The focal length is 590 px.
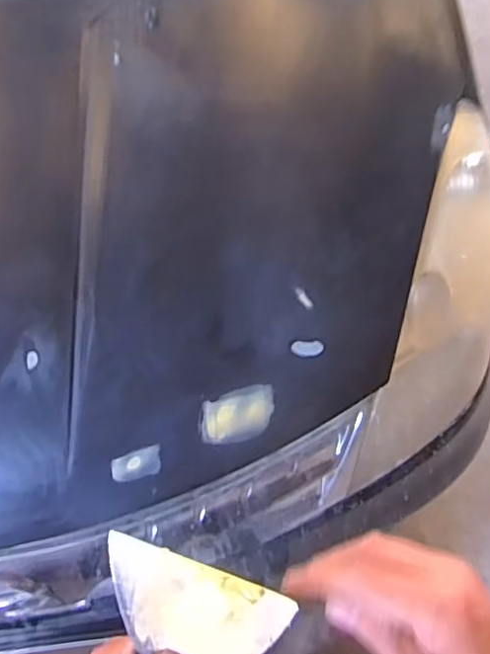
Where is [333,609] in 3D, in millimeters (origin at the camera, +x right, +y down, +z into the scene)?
(47, 150, 325)

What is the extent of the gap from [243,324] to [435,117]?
372 mm

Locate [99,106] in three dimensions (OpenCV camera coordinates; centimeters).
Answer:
(-17.9, -27.0, 70.9)

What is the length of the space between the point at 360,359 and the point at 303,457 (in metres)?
0.164

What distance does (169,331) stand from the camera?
65.1 cm

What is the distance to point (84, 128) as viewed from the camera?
705 millimetres

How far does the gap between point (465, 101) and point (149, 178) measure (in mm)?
459

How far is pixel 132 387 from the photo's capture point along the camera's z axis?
0.645 m

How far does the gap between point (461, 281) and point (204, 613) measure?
0.606m

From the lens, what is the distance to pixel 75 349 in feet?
2.118

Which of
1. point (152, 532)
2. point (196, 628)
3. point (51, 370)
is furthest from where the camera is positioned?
point (152, 532)

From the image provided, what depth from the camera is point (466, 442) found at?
947mm

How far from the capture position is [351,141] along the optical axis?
0.708 m

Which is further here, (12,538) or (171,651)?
(12,538)

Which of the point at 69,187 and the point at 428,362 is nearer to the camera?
the point at 69,187

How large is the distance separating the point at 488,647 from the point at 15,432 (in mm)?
501

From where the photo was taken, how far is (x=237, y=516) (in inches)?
31.21

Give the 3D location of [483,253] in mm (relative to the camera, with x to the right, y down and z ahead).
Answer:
(320, -99, 797)

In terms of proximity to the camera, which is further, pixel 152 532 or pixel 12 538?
pixel 152 532

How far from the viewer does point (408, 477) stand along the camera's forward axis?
89.6 centimetres

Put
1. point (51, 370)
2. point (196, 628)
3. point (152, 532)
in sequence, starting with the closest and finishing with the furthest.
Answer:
point (196, 628), point (51, 370), point (152, 532)

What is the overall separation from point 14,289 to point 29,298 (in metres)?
0.020

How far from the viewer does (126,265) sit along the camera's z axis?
65.8cm
